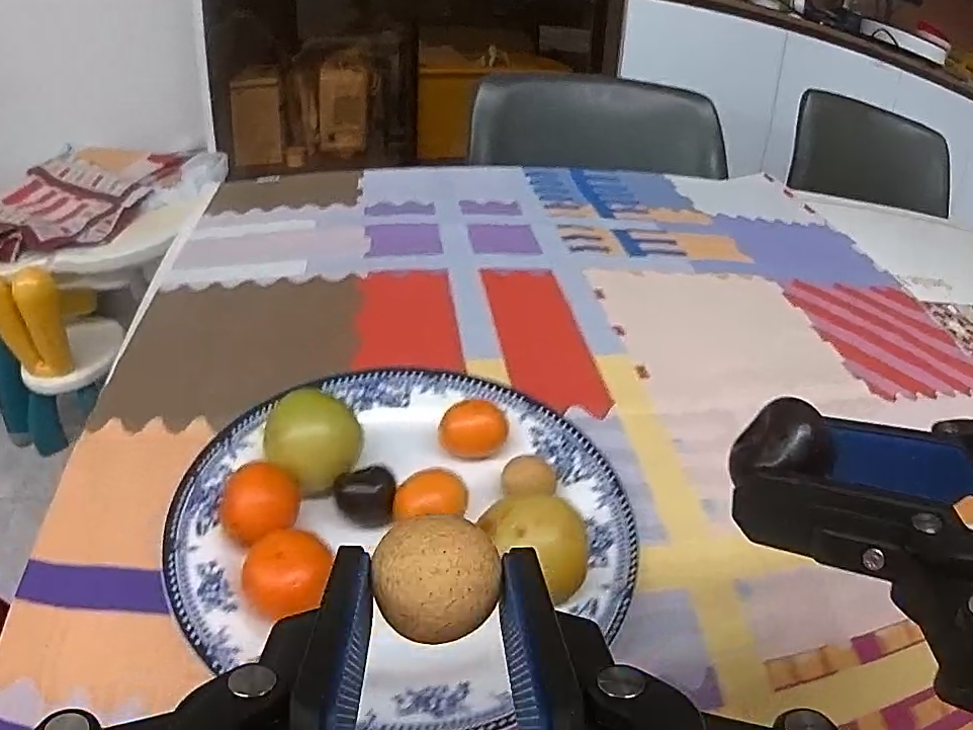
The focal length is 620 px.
[request] If the camera pans steadily, which direction, right or left, makes the colourful patchwork cloth at pixel column 652, row 307 drop out of view soonest?
[reply] left
[request] Splitting the image down the middle and listing items per half, on which half's list, right or left, does the colourful patchwork cloth at pixel column 652, row 307 appear?
[reply] right
